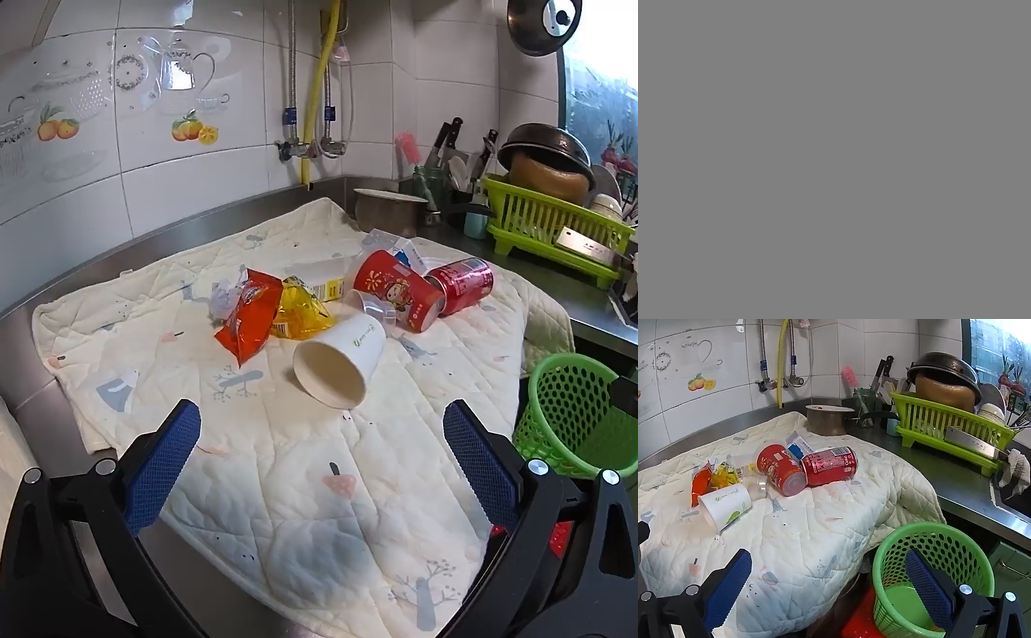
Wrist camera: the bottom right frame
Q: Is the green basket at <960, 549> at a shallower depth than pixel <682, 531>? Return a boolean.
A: False
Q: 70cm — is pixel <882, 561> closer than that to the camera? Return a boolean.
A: True
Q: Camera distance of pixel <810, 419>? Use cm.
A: Looks like 67.4cm.
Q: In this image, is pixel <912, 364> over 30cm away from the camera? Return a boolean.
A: True
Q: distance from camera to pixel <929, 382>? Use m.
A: 0.466m.
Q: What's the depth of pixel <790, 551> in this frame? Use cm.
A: I'd estimate 25.3cm.
